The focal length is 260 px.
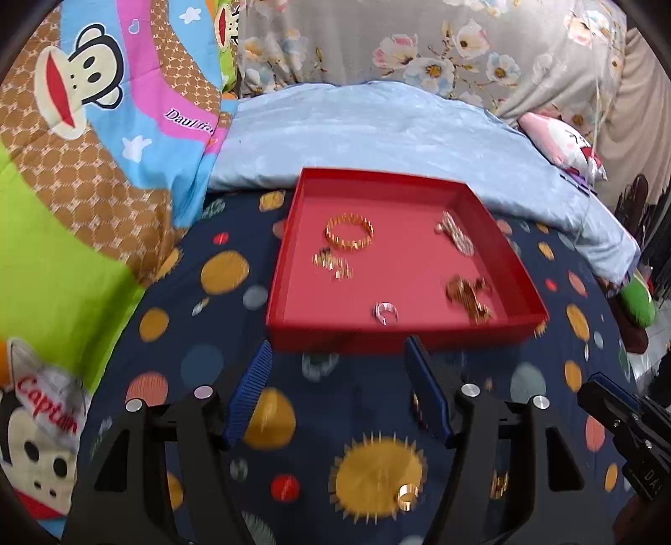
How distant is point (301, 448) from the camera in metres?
0.148

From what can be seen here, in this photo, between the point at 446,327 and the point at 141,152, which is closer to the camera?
the point at 446,327

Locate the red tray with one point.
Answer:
[403, 331]

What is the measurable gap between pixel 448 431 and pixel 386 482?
120 millimetres

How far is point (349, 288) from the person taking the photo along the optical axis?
249 millimetres

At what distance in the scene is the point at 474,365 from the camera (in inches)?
7.64

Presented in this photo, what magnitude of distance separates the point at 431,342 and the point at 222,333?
0.174 meters

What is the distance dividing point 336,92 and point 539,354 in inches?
38.64

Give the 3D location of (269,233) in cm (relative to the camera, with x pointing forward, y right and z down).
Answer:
(30.2, -8.0, -4.7)

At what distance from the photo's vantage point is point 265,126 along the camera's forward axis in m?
0.487

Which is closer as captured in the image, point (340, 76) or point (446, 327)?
point (446, 327)

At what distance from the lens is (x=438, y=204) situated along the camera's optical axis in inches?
14.07

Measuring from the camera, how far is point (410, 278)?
26.3 cm

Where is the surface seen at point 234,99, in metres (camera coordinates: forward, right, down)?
(0.592, -0.299, -0.506)

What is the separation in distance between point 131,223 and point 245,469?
0.293m

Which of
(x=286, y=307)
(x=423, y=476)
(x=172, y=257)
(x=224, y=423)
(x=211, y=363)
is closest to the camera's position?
(x=224, y=423)

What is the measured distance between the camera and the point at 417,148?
0.450 m

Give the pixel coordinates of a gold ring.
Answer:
[408,497]

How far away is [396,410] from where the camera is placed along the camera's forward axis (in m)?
0.170
